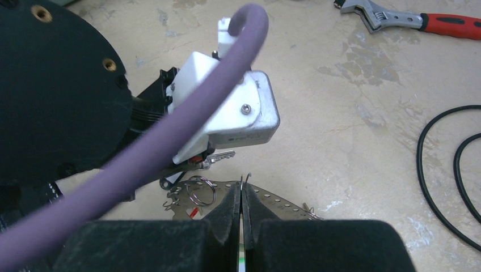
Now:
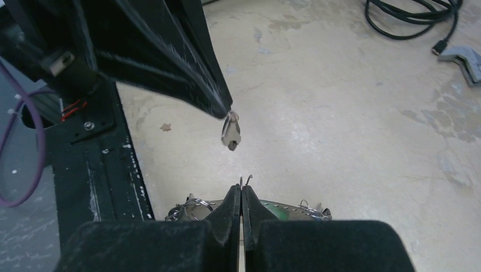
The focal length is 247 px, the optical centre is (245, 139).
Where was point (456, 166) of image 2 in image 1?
[371, 110]
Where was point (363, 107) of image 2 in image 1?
[282, 72]
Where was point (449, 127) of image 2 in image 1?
[360, 75]
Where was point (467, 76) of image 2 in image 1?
[367, 24]
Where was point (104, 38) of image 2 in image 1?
moved
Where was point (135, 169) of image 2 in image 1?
[55, 194]
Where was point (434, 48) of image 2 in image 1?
[336, 2]
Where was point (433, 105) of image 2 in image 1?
[343, 57]
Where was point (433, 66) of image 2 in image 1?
[337, 20]
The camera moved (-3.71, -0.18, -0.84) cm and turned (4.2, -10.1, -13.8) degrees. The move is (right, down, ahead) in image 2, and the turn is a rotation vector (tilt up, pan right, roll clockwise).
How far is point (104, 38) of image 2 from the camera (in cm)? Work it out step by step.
In image 1: it moved, so can't triangulate
Depth by eye ≈ 11.7 cm
